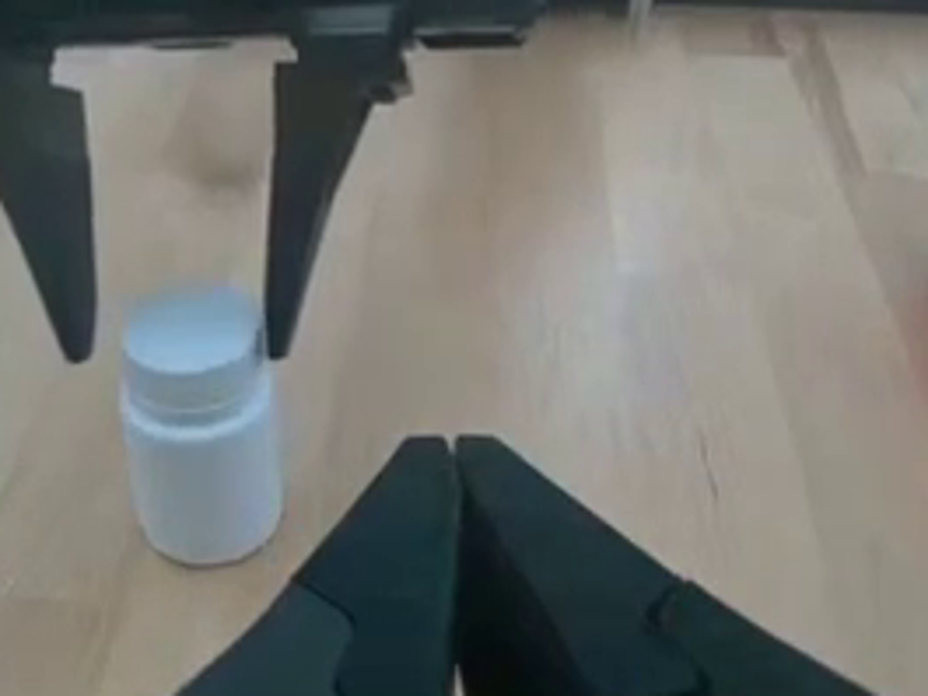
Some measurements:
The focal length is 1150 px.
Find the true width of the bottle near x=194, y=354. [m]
0.039 metres
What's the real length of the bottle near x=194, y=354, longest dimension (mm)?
76 millimetres
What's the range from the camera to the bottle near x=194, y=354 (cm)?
28.1 centimetres
